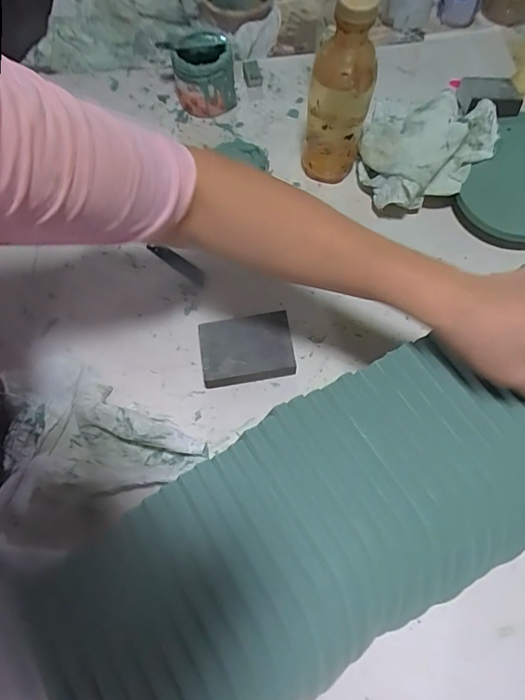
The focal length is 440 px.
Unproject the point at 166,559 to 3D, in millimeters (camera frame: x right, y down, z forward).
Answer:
(-66, 145, 306)

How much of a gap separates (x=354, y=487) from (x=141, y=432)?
205 millimetres

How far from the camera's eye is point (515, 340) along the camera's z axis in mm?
287

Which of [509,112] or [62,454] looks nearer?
[62,454]

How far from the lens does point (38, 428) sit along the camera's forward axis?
0.448 m

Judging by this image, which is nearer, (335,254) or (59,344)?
(335,254)

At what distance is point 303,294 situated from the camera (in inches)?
20.52

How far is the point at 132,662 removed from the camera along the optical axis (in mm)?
285

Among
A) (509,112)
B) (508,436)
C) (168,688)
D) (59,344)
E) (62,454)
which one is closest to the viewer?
(168,688)

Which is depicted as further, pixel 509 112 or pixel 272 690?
pixel 509 112

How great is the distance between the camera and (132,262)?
55.9 cm

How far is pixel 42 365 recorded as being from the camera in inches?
19.43

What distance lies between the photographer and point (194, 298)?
0.530m

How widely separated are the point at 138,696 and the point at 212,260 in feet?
1.389

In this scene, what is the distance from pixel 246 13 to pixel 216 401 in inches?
26.52

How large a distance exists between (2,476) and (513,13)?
971mm

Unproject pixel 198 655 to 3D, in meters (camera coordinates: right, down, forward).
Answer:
(-0.041, 0.196, 0.284)

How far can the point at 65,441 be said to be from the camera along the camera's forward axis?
1.464 feet

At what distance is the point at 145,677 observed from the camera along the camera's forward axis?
0.922 feet

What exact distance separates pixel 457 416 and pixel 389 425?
53 mm

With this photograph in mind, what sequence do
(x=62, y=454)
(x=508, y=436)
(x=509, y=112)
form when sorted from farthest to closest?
1. (x=509, y=112)
2. (x=62, y=454)
3. (x=508, y=436)

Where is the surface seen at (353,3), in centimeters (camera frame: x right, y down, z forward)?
(8.4, -32.0, 40.9)
